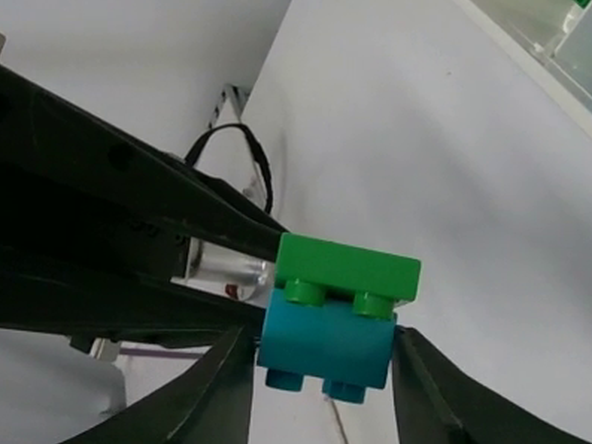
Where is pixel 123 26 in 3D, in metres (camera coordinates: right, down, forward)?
(-0.237, -0.269, 0.837)

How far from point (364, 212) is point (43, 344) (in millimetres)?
994

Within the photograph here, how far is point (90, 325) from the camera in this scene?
16.1 cm

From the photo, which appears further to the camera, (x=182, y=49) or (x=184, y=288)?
(x=182, y=49)

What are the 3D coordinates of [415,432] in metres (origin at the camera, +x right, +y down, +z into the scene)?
(0.023, 0.040, 0.108)

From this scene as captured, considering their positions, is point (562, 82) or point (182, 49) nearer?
point (562, 82)

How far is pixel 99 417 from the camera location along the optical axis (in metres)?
1.452

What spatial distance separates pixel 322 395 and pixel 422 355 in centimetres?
42.9

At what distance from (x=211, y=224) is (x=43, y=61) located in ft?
2.559

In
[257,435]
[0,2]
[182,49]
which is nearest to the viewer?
[257,435]

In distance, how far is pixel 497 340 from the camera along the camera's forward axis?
1.192 feet

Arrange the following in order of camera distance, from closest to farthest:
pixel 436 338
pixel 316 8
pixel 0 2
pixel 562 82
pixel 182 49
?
pixel 562 82, pixel 436 338, pixel 316 8, pixel 0 2, pixel 182 49

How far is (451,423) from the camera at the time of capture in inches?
3.21

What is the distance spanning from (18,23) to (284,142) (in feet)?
1.313

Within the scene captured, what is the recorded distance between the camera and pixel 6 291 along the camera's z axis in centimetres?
15.1

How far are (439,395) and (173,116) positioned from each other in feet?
2.963

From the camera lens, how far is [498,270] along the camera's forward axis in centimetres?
37.3

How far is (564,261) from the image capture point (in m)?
0.330

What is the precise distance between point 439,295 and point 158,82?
63.3 cm

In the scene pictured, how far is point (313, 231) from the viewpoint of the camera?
60.3 centimetres

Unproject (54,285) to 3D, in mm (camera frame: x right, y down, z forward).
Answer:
(-63, 17, 157)

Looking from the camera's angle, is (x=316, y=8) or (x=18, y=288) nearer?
(x=18, y=288)

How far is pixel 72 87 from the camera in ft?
2.882
